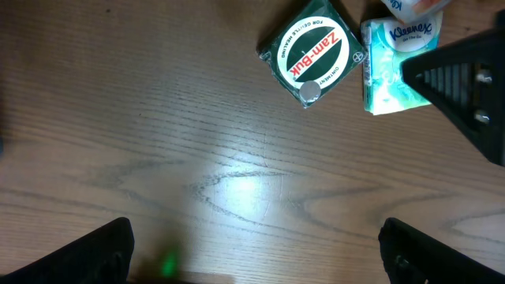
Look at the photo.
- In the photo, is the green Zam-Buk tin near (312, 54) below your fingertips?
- No.
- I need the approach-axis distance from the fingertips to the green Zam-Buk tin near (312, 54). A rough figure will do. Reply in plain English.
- Looking down the gripper's axis, the fingertips are behind the green Zam-Buk tin near (312, 54) by 14 cm.
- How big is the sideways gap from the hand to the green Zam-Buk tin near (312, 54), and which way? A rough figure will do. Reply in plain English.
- Taken left-right from the claw, the green Zam-Buk tin near (312, 54) is located 5 cm to the right.
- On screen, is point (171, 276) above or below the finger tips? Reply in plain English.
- In the frame, point (171, 276) is below the finger tips.
